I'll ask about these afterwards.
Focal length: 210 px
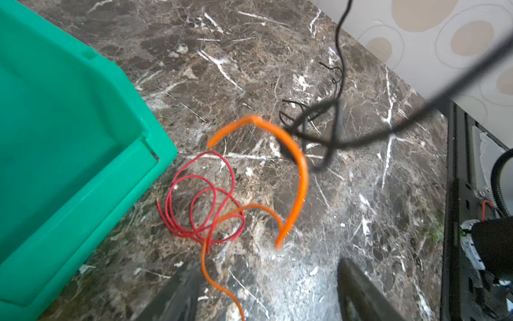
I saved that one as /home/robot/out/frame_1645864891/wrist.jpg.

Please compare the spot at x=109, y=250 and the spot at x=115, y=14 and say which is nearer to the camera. The spot at x=109, y=250
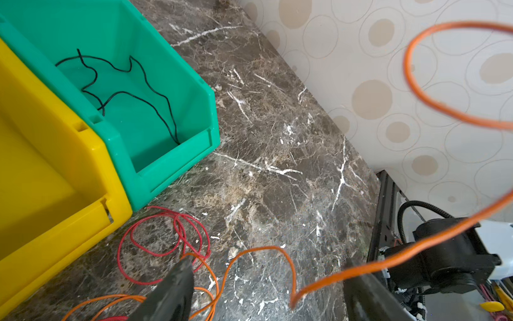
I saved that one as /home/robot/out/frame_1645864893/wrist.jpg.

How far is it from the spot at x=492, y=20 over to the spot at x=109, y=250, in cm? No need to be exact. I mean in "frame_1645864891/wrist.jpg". About 61 centimetres
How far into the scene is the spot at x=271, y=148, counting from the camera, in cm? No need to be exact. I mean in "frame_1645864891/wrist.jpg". About 23 centimetres
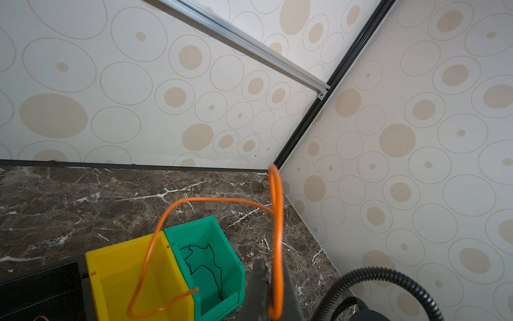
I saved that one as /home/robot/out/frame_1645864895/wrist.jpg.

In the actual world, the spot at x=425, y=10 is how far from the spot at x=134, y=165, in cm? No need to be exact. About 100 centimetres
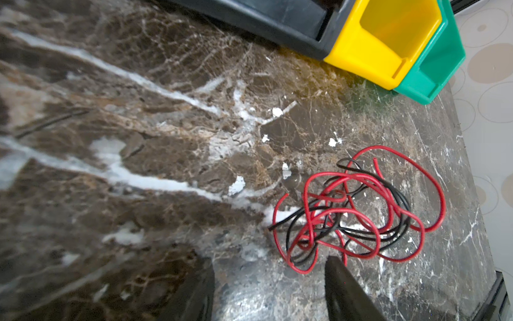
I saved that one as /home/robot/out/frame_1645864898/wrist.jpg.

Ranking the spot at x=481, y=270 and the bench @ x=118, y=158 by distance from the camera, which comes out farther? The spot at x=481, y=270
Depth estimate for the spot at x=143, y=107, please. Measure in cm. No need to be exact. About 10 centimetres
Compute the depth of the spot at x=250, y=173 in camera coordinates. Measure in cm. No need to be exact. About 13 centimetres
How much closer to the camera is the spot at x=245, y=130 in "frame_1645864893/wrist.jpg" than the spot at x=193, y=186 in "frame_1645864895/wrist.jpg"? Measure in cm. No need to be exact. 32 centimetres
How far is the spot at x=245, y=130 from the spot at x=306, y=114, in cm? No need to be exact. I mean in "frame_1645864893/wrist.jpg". About 22 centimetres
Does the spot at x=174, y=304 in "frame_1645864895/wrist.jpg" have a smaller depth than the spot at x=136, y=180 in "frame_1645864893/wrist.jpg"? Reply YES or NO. NO
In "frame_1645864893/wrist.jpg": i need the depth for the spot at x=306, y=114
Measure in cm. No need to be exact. About 51 centimetres
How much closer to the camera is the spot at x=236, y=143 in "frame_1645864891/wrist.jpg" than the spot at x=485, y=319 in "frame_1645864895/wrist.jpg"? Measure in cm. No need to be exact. 29 centimetres
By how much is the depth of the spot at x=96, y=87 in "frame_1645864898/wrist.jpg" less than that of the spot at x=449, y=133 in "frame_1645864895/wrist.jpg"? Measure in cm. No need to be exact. 48 centimetres
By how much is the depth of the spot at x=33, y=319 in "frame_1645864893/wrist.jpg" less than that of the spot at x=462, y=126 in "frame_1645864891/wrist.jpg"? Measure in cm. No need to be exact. 24 centimetres
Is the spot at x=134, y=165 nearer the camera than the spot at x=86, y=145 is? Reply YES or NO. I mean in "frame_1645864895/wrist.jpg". NO
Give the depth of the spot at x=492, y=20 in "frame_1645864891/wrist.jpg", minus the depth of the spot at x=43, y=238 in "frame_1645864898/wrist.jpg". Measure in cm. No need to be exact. 25 centimetres
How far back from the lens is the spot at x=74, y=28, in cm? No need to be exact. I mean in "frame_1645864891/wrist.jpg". About 22 centimetres
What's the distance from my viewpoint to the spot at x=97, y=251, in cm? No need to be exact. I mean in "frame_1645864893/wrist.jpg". About 19 centimetres
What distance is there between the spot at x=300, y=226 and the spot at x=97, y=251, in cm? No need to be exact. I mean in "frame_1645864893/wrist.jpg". About 24 centimetres
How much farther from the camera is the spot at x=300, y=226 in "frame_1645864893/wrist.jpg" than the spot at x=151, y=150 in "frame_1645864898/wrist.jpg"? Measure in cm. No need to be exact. 23 centimetres
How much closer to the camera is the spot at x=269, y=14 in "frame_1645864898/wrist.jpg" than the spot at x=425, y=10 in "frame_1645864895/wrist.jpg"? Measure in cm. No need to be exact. 50 centimetres
